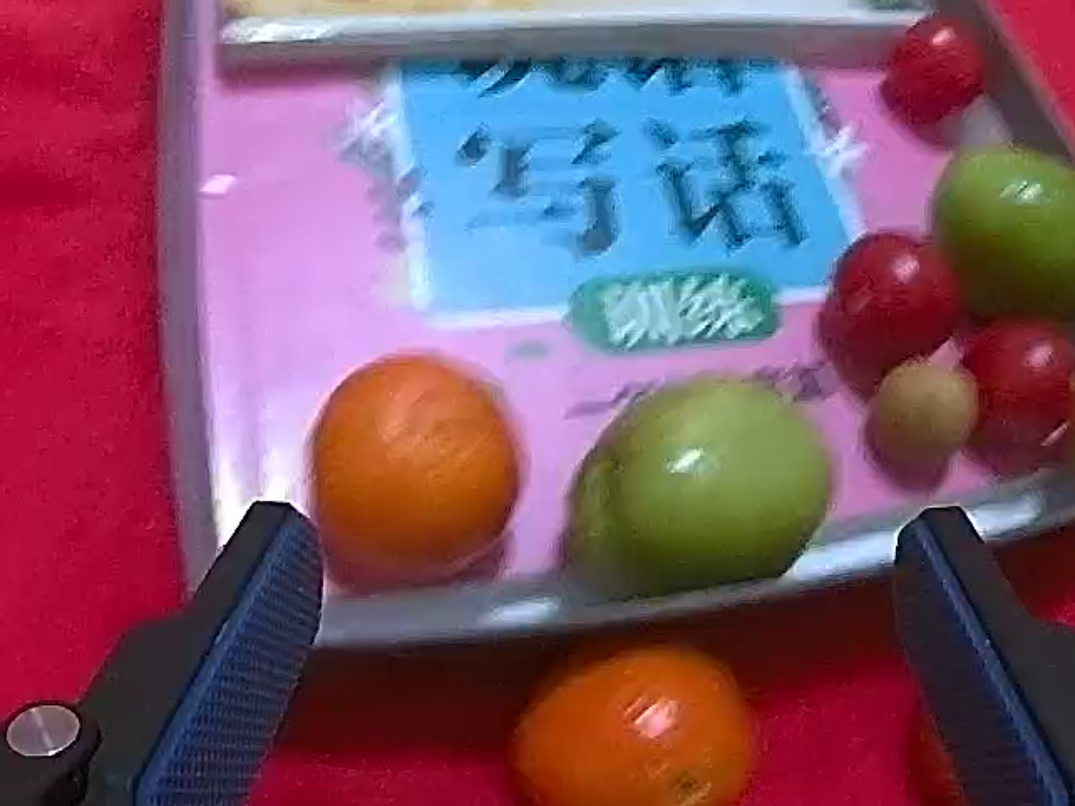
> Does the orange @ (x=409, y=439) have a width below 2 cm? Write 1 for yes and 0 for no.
0
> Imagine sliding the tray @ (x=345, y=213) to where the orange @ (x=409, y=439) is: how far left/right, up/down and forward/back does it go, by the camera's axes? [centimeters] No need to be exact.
Right 3 cm, down 4 cm and back 6 cm
